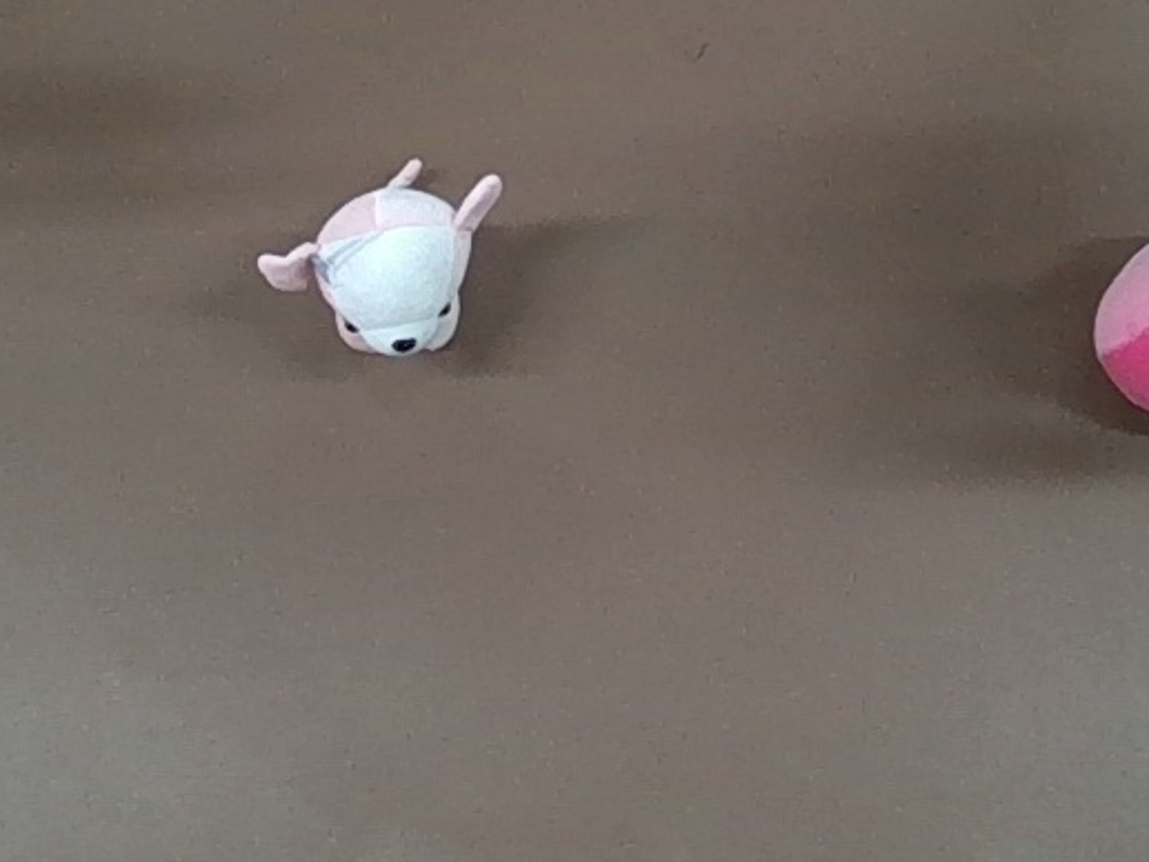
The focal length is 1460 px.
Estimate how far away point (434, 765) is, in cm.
100.6
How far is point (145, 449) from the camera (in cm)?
108.6
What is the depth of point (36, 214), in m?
1.157
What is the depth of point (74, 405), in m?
1.102
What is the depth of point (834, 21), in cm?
120.5
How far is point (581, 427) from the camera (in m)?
1.086
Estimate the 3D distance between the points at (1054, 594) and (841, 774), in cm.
19.9
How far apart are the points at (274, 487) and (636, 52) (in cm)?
45.0
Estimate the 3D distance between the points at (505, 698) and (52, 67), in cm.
62.1
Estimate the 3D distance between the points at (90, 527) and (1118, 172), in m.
0.831
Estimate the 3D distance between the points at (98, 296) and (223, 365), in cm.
11.5
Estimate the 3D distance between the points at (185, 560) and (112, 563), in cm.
5.3
